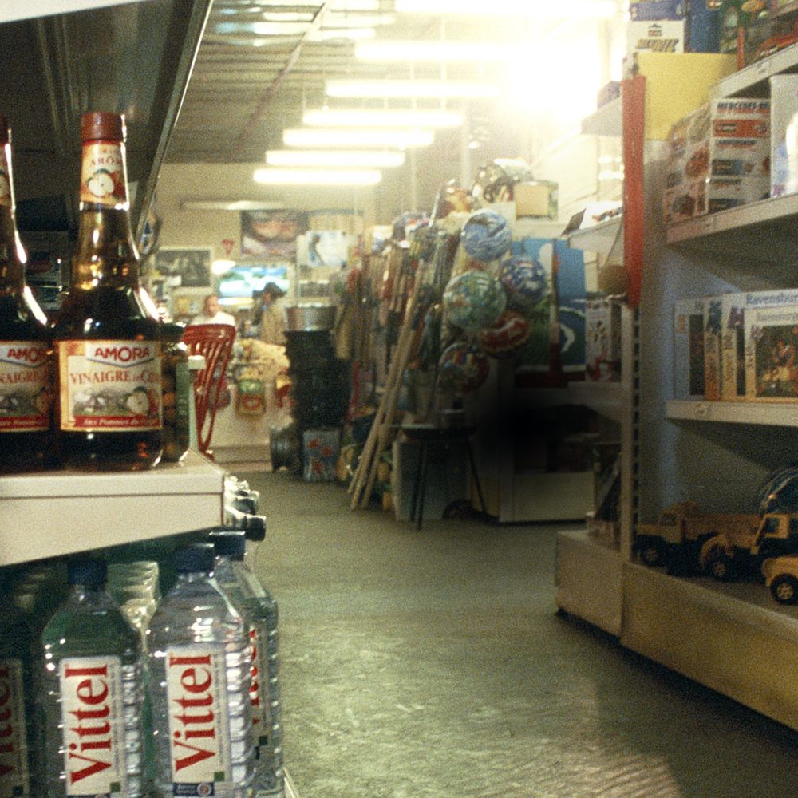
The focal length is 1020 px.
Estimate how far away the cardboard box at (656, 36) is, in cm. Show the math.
Endpoints: (626, 36), (685, 36)
Real size ≈ 20.6 cm
Size in pixels = 685 - 626 = 59 px
Depth = focal length * real size / size in pixels = 1020 * 20.6 / 59 = 356.1 cm
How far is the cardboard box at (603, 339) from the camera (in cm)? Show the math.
Endpoints: (603, 296), (603, 381)
Real size ≈ 34.6 cm
Size in pixels = 381 - 296 = 85 px
Depth = focal length * real size / size in pixels = 1020 * 34.6 / 85 = 415.2 cm
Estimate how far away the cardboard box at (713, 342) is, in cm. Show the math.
Endpoints: (713, 297), (713, 401)
Real size ≈ 33.1 cm
Size in pixels = 401 - 297 = 104 px
Depth = focal length * real size / size in pixels = 1020 * 33.1 / 104 = 324.6 cm
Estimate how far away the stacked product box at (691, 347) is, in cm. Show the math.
Endpoints: (690, 298), (688, 396)
Real size ≈ 32.5 cm
Size in pixels = sqrt((690 - 688)^2 + (396 - 298)^2) = 98 px
Depth = focal length * real size / size in pixels = 1020 * 32.5 / 98 = 338.3 cm
